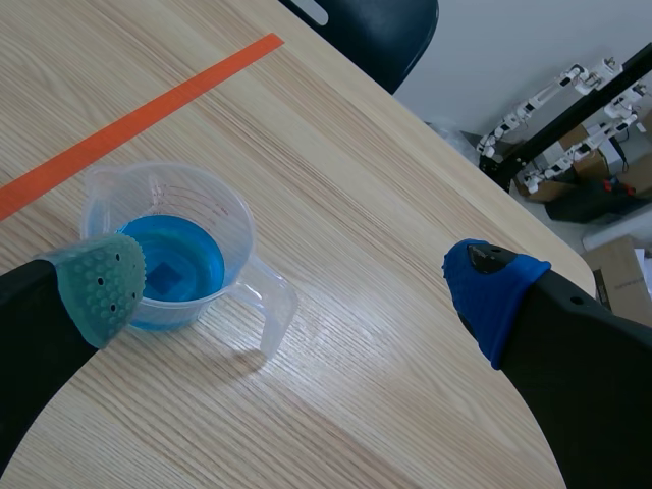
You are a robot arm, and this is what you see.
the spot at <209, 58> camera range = 0.41 m
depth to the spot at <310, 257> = 0.36 m
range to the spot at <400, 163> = 0.48 m
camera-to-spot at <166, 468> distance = 0.24 m
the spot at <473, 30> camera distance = 1.32 m
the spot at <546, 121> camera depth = 1.71 m
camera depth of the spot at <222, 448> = 0.26 m
